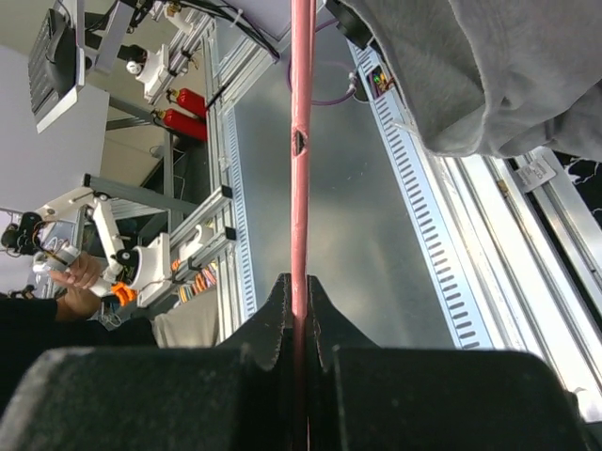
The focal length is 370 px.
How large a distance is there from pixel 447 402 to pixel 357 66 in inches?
26.09

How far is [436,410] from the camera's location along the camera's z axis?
0.03 meters

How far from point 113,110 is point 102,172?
2.090 ft

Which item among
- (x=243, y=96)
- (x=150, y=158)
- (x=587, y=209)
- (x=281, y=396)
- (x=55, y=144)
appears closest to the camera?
(x=281, y=396)

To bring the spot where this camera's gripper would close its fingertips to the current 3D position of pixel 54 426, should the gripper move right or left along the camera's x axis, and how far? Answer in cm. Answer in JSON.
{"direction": "left", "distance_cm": 1.8}

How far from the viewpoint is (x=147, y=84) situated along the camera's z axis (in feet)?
4.35

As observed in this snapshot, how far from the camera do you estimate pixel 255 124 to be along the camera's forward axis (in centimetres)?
82.2

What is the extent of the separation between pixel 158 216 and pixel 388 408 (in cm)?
276.3

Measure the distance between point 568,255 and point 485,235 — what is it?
0.08 meters

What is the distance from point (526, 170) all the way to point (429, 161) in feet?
0.39

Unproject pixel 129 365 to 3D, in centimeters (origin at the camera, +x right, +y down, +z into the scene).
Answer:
(-1.6, 1.2, 3.3)

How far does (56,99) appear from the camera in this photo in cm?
61.2

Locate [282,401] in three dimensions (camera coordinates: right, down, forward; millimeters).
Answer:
(-3, 24, 52)

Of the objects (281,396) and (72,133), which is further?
(72,133)

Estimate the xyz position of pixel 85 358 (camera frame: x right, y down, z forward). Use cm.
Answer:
(-2.0, 1.2, 3.3)

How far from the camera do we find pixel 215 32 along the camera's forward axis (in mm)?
1108

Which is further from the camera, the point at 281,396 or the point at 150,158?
the point at 150,158

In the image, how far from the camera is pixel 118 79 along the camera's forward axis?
8.511 ft

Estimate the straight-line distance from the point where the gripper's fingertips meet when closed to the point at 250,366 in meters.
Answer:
0.11

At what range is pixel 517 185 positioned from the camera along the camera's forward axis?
0.40m

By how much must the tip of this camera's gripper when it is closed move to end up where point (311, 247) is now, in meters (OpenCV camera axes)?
(0.013, 0.010, 0.455)

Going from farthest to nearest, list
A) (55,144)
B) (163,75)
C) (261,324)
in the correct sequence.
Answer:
(55,144), (163,75), (261,324)

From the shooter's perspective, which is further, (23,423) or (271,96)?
(271,96)

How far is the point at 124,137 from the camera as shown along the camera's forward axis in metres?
2.99

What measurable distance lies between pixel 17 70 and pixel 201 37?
5.567 ft

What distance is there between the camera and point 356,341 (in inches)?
3.15

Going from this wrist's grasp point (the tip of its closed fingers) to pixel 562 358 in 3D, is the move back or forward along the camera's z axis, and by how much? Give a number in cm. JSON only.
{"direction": "forward", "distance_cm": 18.7}
